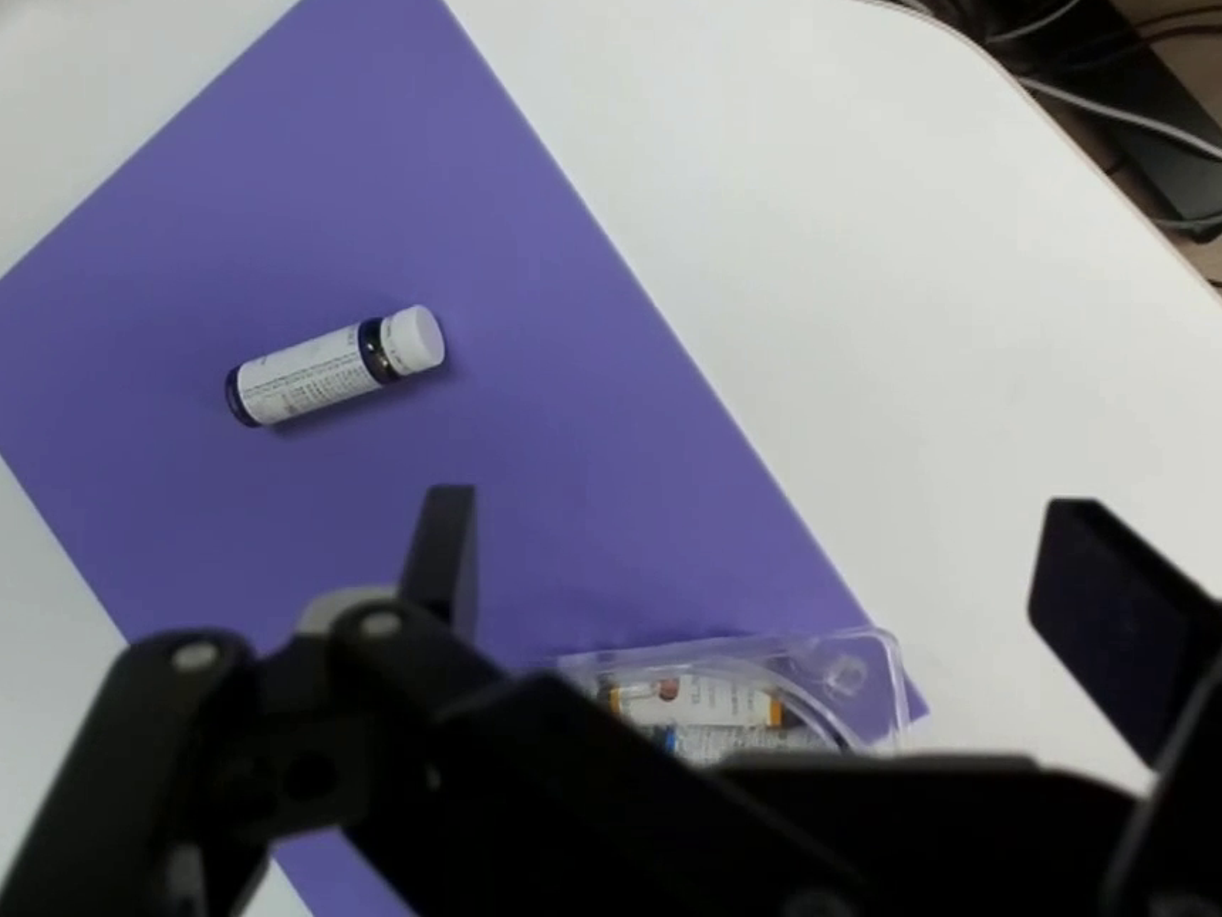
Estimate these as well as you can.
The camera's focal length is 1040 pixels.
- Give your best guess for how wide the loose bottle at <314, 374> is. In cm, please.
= 2.5
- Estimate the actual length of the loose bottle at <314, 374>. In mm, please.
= 81
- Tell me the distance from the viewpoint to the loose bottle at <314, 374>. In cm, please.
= 36.4
